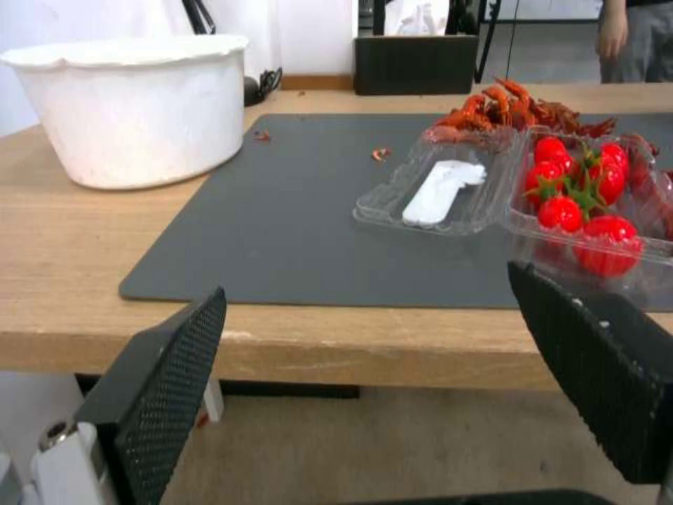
Question: how far between point (223,113) and point (434,238)
A. 38.8 cm B. 62.9 cm C. 23.9 cm
Answer: C.

Question: Find the depth of point (434,238).
A. 96.9 cm B. 12.7 cm C. 49.2 cm D. 25.0 cm
Answer: D.

Question: 20 cm: is point (223,113) farther than that from the camera?
A. Yes B. No
Answer: A.

